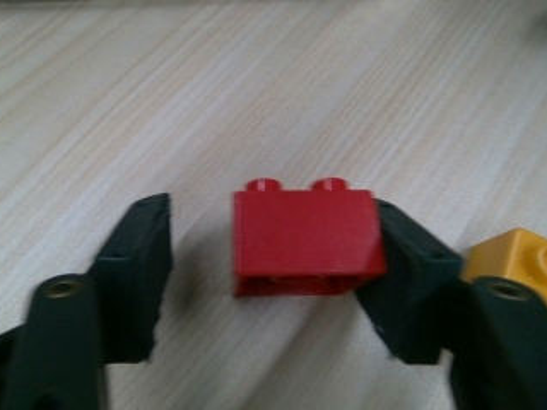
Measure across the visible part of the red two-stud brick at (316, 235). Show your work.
Real size ≈ 3.1 cm
Edge pixels: (232, 237), (379, 235)
Apparent size = √((379 − 232)² + (237 − 235)²) = 147 px
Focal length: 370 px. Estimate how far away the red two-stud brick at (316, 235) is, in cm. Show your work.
Distance from the camera = focal length × real size / apparent size = 370 × 3.1 / 147 = 7.8 cm
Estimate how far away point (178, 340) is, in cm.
10.1
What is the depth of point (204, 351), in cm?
10.0
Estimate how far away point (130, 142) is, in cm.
12.5
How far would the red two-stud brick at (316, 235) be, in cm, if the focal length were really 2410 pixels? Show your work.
Distance from the camera = focal length × real size / apparent size = 2410 × 3.1 / 147 = 50.8 cm
